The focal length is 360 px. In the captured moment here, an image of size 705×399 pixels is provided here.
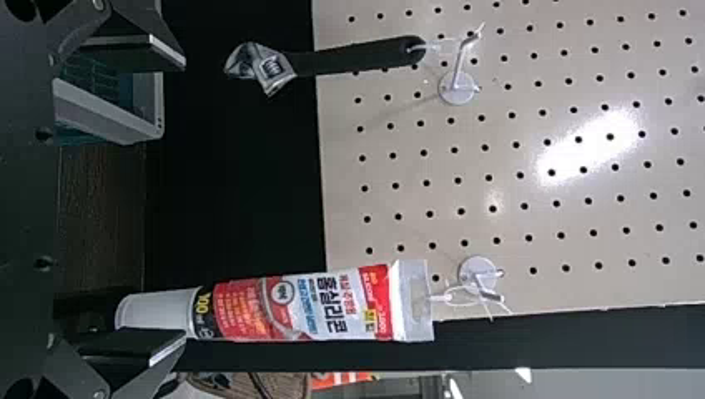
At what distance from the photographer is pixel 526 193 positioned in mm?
329

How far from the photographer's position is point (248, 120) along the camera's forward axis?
377mm

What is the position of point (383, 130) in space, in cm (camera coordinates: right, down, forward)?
(2.4, -6.4, 34.5)

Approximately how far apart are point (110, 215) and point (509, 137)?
15.95 inches

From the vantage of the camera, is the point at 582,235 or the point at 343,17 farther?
the point at 343,17

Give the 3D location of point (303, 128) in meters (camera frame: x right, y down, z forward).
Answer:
(-0.056, -0.071, 0.372)

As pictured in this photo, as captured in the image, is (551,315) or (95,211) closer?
(551,315)

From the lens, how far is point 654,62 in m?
0.338

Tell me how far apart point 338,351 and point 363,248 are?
0.343 feet

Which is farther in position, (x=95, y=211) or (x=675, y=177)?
(x=95, y=211)

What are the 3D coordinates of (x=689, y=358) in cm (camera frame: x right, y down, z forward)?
(29.9, 14.5, 32.5)

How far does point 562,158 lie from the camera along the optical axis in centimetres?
33.1

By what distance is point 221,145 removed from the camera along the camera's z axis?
37.6 centimetres

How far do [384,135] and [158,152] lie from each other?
239 mm

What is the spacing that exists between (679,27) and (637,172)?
0.486 feet

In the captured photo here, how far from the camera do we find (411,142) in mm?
342

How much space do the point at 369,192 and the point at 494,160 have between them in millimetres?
119

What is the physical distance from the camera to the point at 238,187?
1.213 ft

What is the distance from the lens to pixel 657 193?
32.2 centimetres

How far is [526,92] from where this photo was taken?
0.342 metres

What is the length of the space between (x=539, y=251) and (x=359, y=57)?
0.228m
